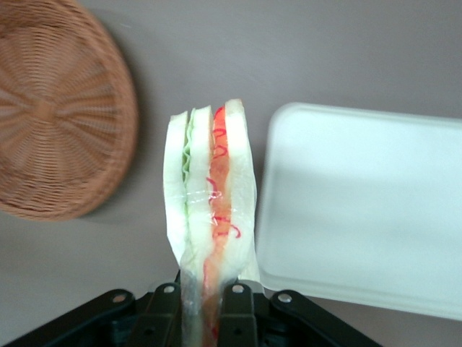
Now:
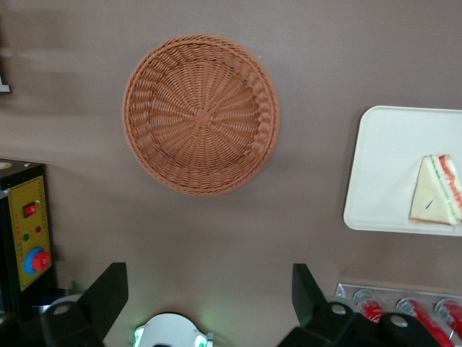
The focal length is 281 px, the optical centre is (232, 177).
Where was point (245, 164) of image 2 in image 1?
[98, 180]
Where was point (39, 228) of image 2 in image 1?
out of view
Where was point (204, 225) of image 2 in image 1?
[62, 261]
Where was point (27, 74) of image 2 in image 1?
out of view
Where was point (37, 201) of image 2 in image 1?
out of view
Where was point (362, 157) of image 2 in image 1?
[275, 183]
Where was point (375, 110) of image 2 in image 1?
[292, 114]
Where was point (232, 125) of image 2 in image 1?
[85, 123]
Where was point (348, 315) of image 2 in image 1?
on the gripper
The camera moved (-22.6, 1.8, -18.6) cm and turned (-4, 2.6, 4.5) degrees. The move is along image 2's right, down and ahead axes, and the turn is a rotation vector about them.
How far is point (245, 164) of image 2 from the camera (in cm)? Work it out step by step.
In image 1: (98, 180)
Lens distortion: small
Corrected for the turn = (98, 180) rotated by (4, -2.6, -4.5) degrees = (82, 171)
Parallax in x = 82 − 245 = -163 px
Pixels from centre = 82 − 232 = -150 px
Depth = (focal length × move right − pixels from centre × move ahead) / parallax = (281 × (-22.6) − (-150) × (-18.6)) / (-163) = (-6350.6 − 2790) / (-163) = -9140.6 / (-163) = 56.1 cm
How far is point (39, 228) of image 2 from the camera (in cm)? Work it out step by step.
In image 1: out of view, so can't triangulate
Estimated depth ≈ 61.1 cm
